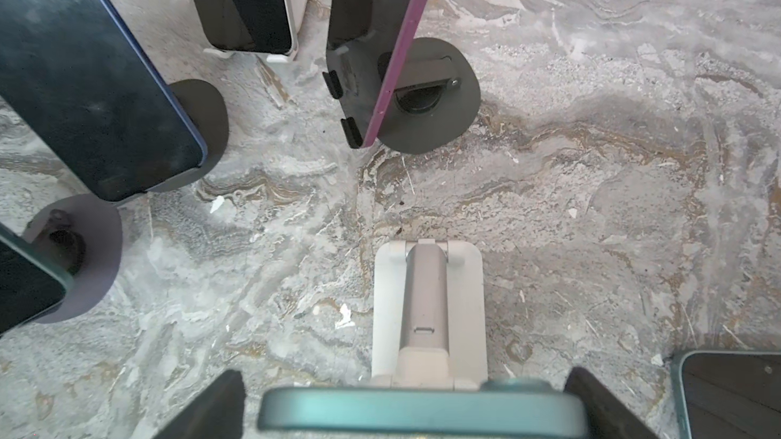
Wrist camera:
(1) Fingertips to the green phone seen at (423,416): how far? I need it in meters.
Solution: about 0.025 m
